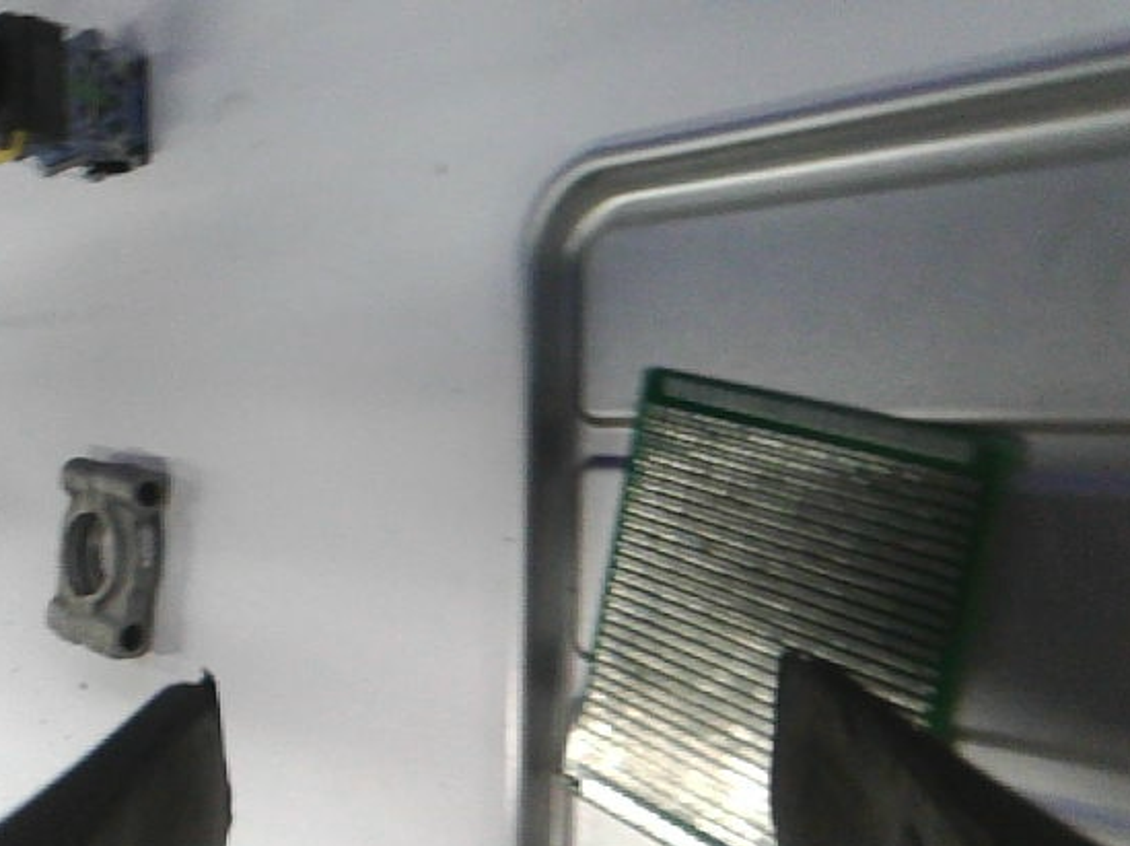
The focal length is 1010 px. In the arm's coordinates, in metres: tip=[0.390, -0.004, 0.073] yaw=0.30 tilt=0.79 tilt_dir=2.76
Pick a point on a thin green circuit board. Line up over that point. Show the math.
Thin green circuit board: pixel (787, 523)
Going straight down, the gripper lands at: (751, 692)
Error right in the picture ≈ 0.007 m
Error up in the picture ≈ 0.027 m
Picture right, in the arm's axes = (cos(yaw), sin(yaw)) = (cos(0.30), sin(0.30)) = (0.955, 0.296)
Picture up, in the arm's axes = (-sin(yaw), cos(yaw)) = (-0.296, 0.955)
Move = error right × picture right + error up × picture up = 0.007 × (0.955, 0.296) + 0.027 × (-0.296, 0.955) = (-0.001, 0.028) m
Target = tip + move = (0.390, -0.004) + (-0.001, 0.028) = (0.389, 0.024) m
Length of the move = √((-0.001)² + 0.028²) = 0.028 m
Lined up before moving (within 0.02 m)? 0.028 ≥ 0.02, so no
